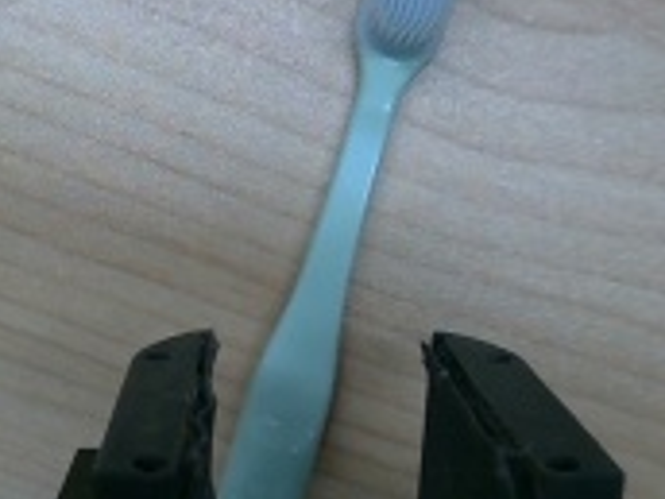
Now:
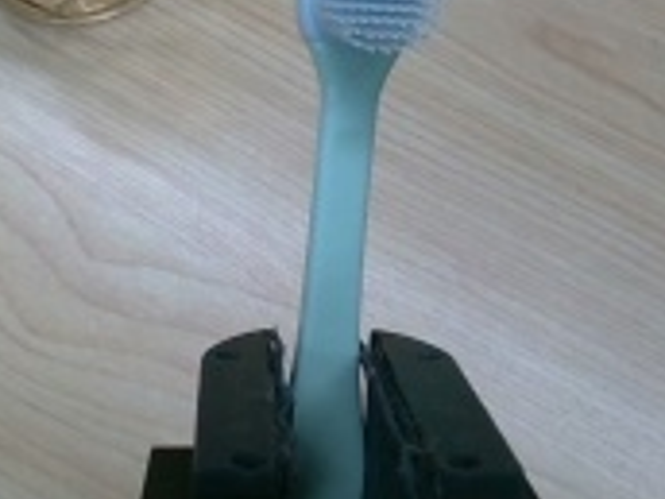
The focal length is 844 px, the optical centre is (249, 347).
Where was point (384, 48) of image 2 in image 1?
moved
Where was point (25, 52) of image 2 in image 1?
out of view
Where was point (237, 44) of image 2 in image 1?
out of view
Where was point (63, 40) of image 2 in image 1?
out of view
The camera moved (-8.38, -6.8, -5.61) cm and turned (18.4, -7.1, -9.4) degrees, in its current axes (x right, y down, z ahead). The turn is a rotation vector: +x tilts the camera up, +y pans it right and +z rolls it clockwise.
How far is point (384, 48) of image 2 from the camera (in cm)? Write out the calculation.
Same point in image 1: it moved, so can't triangulate
Depth by eye ~ 9.3 cm
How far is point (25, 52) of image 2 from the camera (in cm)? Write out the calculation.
Same point in image 1: out of view, so can't triangulate
Depth by eye ~ 23.5 cm
